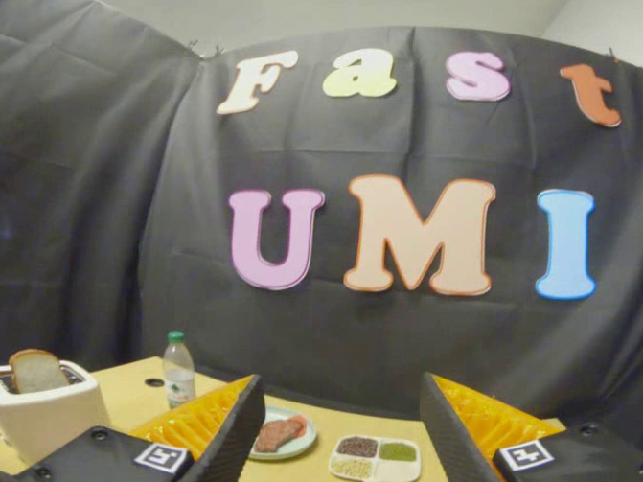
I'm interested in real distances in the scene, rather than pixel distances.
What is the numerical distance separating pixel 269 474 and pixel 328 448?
0.465 feet

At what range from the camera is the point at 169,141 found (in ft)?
3.485

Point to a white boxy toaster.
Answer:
(41, 416)

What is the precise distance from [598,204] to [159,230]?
1.339 m

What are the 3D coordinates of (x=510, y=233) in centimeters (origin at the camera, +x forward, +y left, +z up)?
(64.1, -43.9, 2.6)

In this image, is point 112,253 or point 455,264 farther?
point 112,253

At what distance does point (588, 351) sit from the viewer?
51.5cm

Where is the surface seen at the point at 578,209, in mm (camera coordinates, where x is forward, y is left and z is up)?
(580, -625, 101)

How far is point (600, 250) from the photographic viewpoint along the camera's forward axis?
546 mm

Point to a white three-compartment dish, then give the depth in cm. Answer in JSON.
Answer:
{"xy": [374, 461], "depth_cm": 41.2}

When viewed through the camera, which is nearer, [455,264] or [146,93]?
[455,264]

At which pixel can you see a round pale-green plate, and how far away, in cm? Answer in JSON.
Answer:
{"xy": [295, 446], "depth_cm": 46.7}

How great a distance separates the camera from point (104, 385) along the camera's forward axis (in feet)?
1.830

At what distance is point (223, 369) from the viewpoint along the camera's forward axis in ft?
2.826

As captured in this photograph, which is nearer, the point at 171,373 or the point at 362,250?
the point at 171,373

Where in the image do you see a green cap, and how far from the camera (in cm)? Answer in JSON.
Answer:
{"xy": [176, 337], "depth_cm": 52.0}

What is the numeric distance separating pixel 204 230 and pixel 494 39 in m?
1.194

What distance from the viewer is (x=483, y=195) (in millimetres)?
668

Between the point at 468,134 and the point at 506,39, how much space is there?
0.513 m

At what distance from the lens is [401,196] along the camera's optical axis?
0.738m

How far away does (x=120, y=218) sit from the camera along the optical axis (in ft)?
2.976
